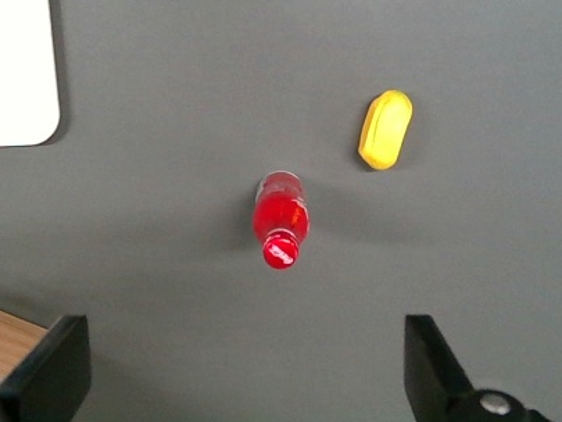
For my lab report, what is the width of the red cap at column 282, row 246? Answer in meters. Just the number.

0.028

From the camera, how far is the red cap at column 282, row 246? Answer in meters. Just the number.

0.416

